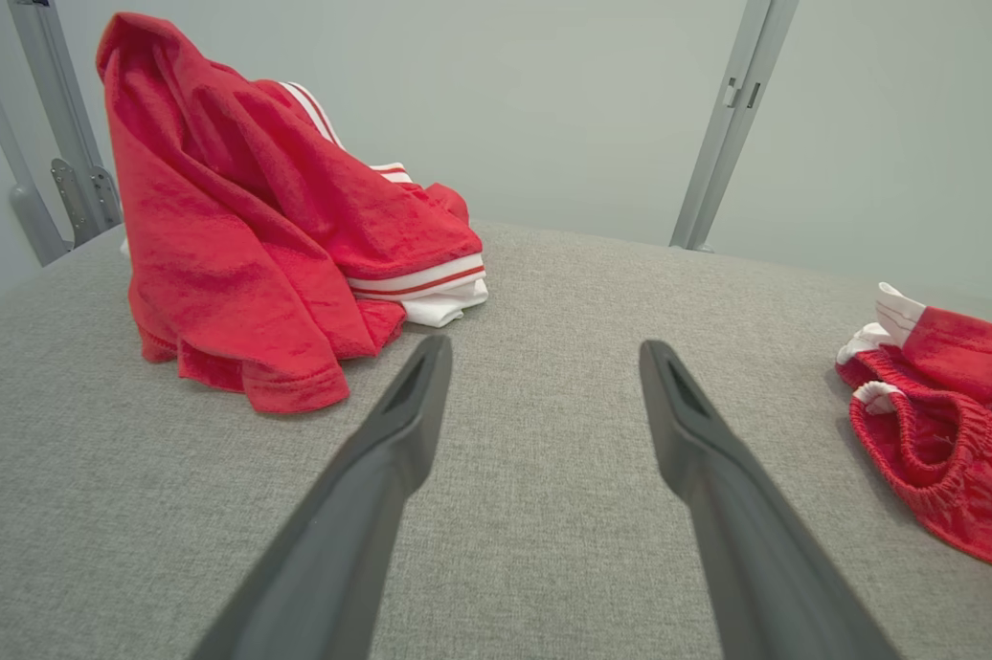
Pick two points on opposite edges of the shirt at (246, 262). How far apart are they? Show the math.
Real size ≈ 16.4 cm
Edges: (190, 378), (322, 108)
Size in the image = √((322 - 190)² + (378 - 108)²) = 301 px
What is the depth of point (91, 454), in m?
0.196
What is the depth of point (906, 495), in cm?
21.6
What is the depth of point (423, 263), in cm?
25.8
